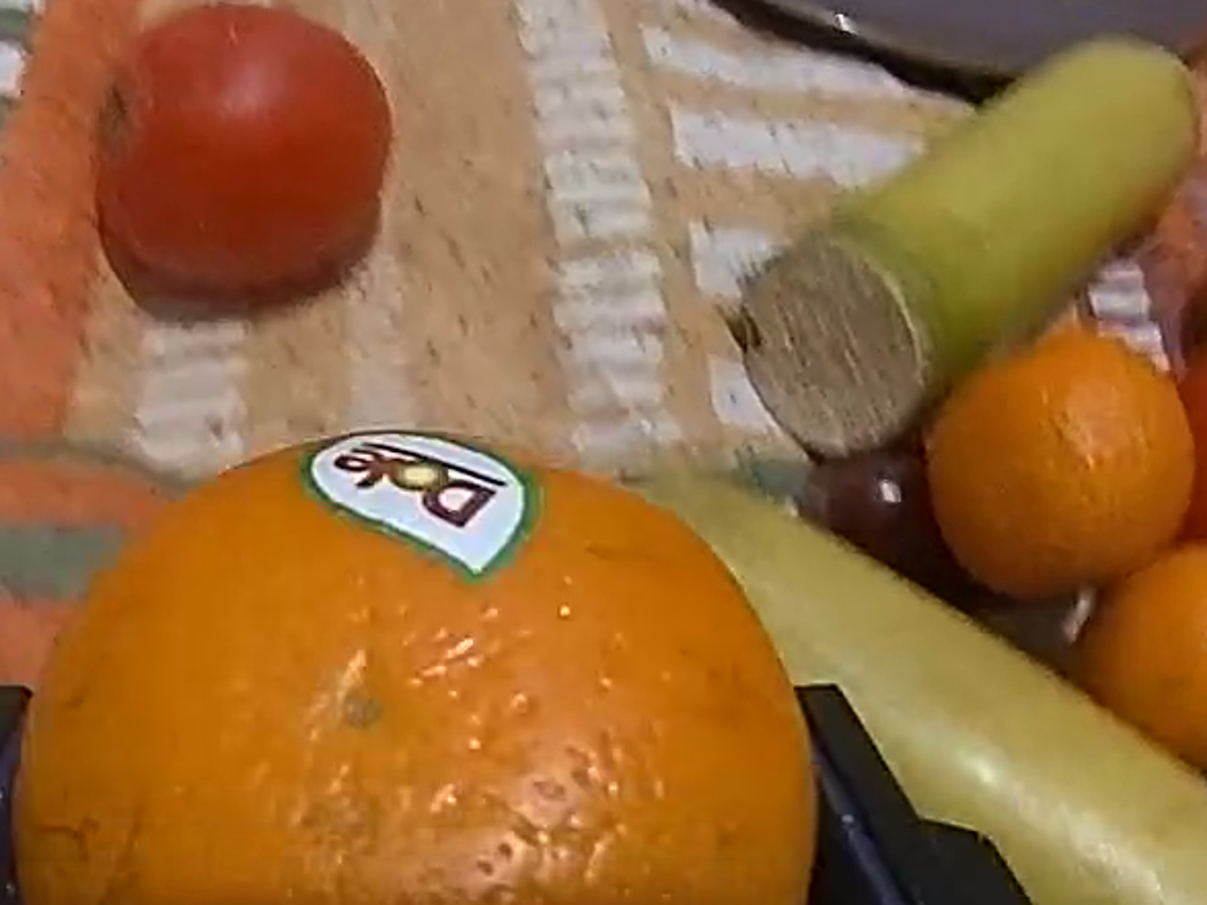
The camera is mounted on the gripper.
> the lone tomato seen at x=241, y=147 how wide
4.4 cm
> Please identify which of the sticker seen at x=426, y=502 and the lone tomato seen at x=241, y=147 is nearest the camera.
The sticker
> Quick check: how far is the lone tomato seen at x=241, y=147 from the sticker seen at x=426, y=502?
9.4 cm
